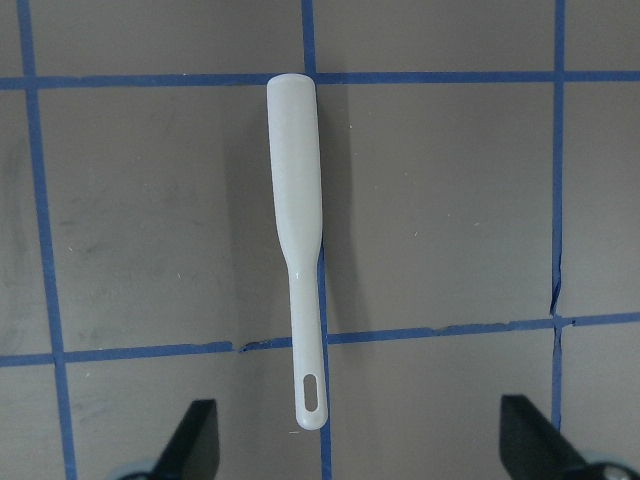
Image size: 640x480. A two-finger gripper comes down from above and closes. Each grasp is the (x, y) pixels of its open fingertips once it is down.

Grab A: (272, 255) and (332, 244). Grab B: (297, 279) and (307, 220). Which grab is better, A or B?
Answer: A

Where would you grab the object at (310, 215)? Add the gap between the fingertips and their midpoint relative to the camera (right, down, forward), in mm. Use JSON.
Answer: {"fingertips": [[267, 246], [332, 241]], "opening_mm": 56, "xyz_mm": [-22, 6, 398]}

